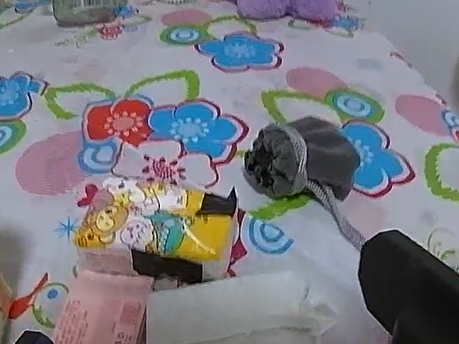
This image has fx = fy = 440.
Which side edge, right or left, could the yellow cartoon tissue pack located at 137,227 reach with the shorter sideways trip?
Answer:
Left.
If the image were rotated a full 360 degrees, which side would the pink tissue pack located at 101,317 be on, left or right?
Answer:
Left.
